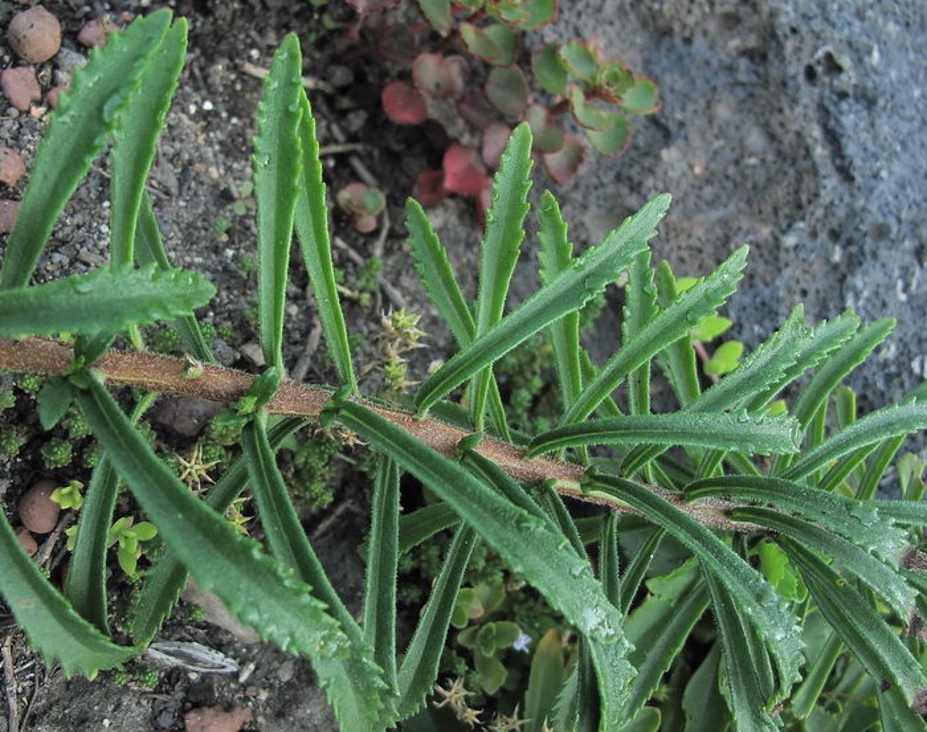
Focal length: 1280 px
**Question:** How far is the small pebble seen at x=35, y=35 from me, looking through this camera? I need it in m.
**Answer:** Looks like 0.317 m.

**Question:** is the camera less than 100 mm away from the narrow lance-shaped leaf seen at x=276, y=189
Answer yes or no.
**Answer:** no

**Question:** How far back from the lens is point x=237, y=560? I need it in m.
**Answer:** 0.215 m.

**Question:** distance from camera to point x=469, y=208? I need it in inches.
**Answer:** Around 15.0 in.

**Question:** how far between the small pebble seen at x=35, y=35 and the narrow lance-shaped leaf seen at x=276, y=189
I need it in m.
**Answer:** ~0.115 m

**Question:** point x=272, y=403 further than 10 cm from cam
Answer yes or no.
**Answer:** yes

